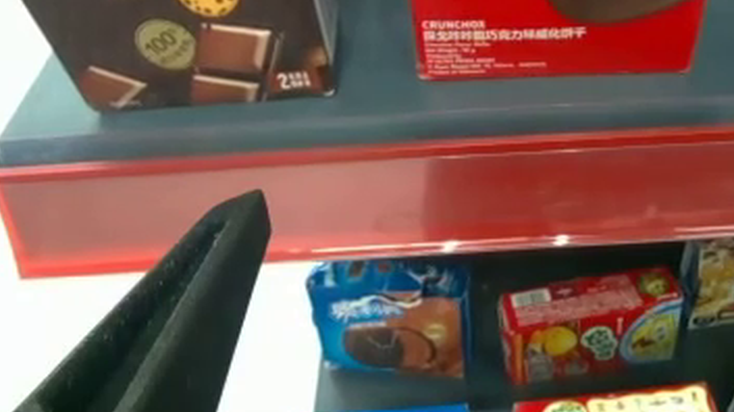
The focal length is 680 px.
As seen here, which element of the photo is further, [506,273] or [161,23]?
[506,273]

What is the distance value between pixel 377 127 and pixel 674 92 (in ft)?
0.322

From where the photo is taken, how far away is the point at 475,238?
0.759 ft

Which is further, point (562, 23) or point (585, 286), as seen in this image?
point (585, 286)

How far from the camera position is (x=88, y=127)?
243 millimetres

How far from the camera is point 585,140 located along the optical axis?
212mm

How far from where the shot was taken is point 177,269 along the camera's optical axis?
109 millimetres

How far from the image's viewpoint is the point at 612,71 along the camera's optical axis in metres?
0.224

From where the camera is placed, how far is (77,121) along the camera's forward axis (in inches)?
9.71

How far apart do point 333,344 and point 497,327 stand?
14.2 cm

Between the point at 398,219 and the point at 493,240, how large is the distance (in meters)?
0.033

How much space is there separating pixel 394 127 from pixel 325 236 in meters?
0.044

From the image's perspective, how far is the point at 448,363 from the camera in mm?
571

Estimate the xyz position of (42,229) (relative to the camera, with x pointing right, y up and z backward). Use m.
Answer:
(-0.107, -0.009, -0.247)

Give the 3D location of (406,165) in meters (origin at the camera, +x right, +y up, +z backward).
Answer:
(0.014, 0.013, -0.222)

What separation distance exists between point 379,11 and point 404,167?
0.243 ft

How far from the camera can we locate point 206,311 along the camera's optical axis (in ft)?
0.344

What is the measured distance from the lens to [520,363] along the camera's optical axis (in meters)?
0.540

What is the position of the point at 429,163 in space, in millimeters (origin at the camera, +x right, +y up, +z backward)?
(21, 14, -221)

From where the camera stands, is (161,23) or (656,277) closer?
(161,23)

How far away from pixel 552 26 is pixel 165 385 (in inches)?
6.66
